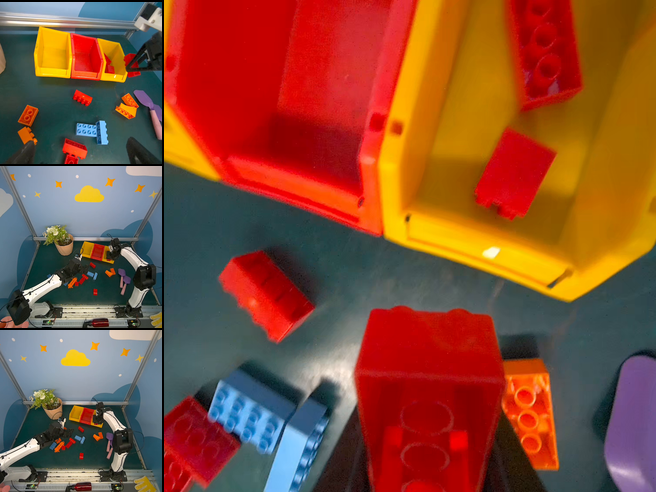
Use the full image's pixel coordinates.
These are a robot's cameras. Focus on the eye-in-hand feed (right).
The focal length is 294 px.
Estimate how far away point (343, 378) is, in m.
0.242
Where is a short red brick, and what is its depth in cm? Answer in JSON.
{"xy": [513, 173], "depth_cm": 16.5}
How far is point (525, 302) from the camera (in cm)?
20.8
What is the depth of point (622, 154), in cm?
14.8
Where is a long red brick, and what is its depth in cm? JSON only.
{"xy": [542, 49], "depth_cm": 16.6}
